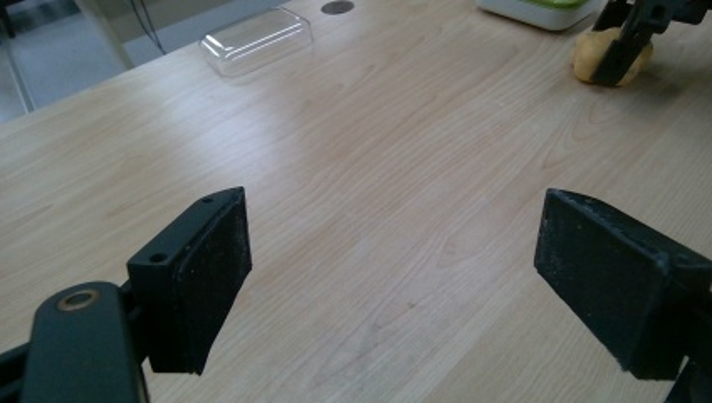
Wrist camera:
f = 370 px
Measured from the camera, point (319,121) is 371 millimetres away.
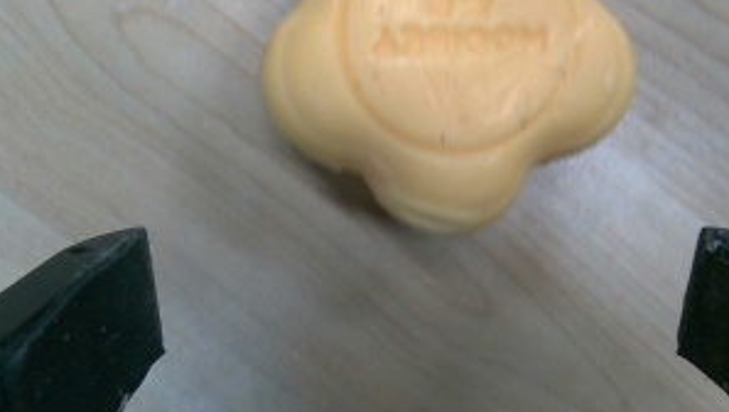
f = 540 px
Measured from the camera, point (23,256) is 121 millimetres away.
